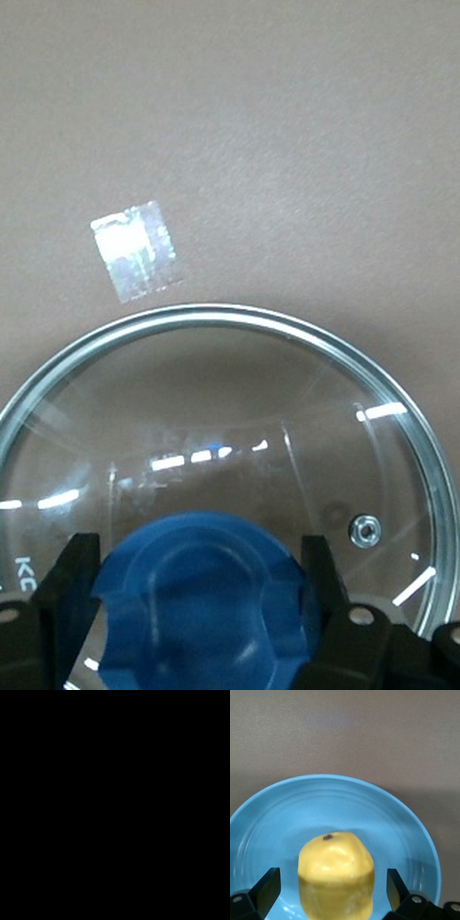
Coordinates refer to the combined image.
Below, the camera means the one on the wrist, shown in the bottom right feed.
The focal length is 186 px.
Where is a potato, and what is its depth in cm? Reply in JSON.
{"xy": [336, 874], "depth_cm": 12.7}
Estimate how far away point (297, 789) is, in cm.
15.5
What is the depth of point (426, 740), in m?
0.16
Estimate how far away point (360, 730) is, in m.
0.16
